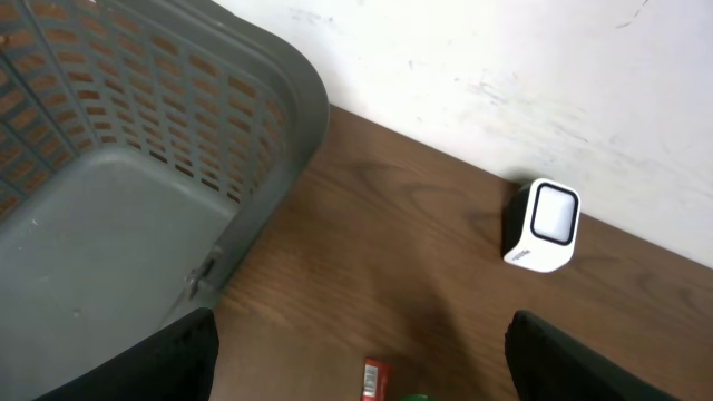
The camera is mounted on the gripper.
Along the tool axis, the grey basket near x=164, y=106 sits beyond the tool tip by 30.8 centimetres.
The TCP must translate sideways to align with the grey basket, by 20.3 centimetres left.
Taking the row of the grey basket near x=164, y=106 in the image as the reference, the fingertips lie below it.
